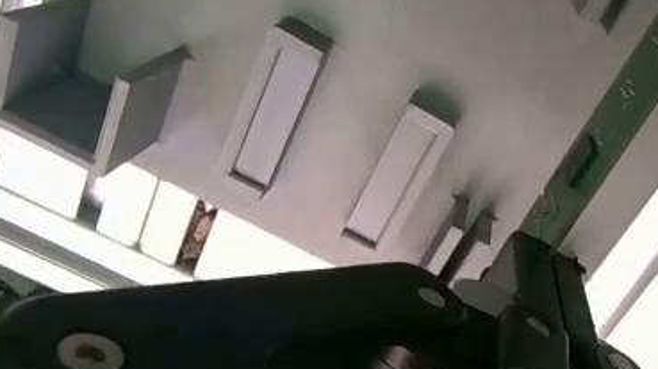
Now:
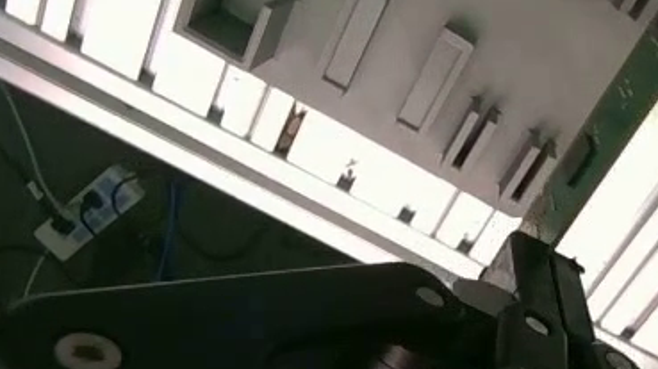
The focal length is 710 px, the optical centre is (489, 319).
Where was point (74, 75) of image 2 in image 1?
out of view
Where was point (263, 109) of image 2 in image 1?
[155, 210]
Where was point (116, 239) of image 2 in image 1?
hidden
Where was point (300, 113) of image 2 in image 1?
[210, 210]
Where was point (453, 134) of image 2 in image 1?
[429, 250]
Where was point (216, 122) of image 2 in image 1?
[91, 224]
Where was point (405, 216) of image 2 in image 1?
hidden
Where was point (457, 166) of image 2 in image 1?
hidden
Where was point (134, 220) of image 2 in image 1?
hidden
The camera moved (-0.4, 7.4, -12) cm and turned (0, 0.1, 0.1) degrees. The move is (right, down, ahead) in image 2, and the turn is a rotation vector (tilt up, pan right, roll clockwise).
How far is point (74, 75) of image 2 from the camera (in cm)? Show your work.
In image 1: out of view, so can't triangulate
Depth ≈ 38.6 cm
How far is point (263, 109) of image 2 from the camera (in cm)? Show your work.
In image 1: (155, 210)
Lens distortion: small
Without the rotation = (155, 210) rotated by (0, -0.1, -0.1) degrees = (153, 210)
Disparity in x = 153 - 263 = -110 px
Pixels from centre = 153 - 489 = -336 px
Depth = (focal length * move right - pixels from centre * move ahead) / disparity = (710 * (-0.4) - (-336) * (-12)) / (-110) = (-284 - 4032) / (-110) = -4316 / (-110) = 39.2 cm
